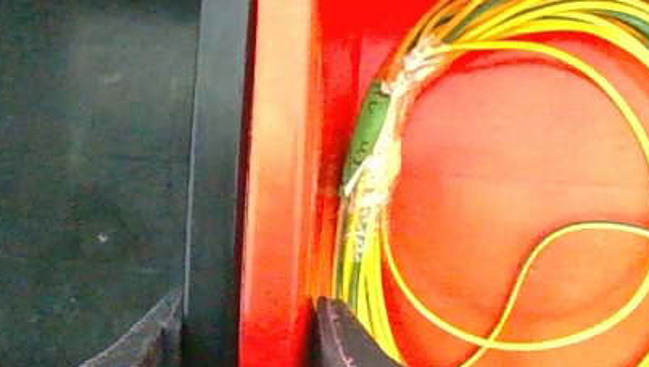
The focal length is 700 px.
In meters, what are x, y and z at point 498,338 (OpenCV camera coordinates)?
(0.054, 0.049, 0.219)

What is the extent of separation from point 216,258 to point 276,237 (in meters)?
0.012

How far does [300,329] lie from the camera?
0.409 ft

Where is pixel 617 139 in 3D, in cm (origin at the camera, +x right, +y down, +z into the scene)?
(8.9, -1.3, 22.0)

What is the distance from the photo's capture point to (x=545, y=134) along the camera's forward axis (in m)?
0.221

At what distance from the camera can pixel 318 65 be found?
132 millimetres

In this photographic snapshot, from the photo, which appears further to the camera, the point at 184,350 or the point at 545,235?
the point at 545,235

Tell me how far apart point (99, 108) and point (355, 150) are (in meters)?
0.076

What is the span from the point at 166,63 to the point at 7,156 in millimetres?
57

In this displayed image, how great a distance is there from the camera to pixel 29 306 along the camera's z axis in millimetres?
204

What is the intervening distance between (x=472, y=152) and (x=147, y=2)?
0.355 ft

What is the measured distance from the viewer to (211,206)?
12.3 centimetres

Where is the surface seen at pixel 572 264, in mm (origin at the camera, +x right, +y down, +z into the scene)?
(76, 25, 219)

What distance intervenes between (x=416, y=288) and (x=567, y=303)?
4.6cm

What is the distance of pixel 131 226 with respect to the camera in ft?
0.663

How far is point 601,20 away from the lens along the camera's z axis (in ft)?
0.689

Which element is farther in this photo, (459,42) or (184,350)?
(459,42)

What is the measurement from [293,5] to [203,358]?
0.208 ft

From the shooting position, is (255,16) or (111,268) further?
(111,268)

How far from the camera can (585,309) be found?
0.715ft

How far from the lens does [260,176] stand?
4.77 inches
